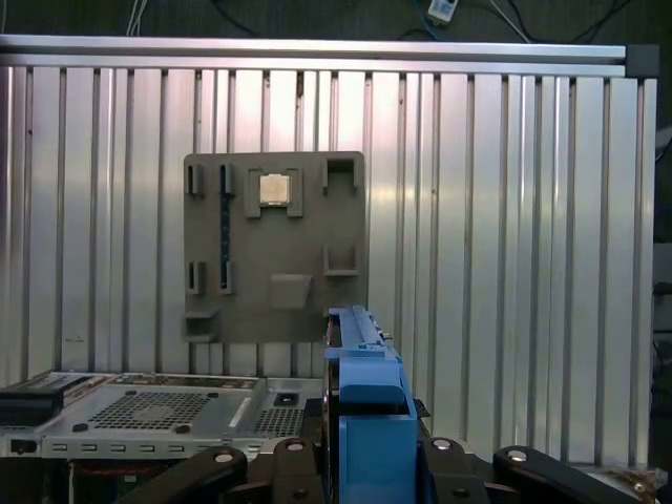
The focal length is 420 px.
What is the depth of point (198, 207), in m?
0.476
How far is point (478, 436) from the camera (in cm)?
48.3
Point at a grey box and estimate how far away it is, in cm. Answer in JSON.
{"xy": [276, 221], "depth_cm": 47.5}
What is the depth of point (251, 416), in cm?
37.6
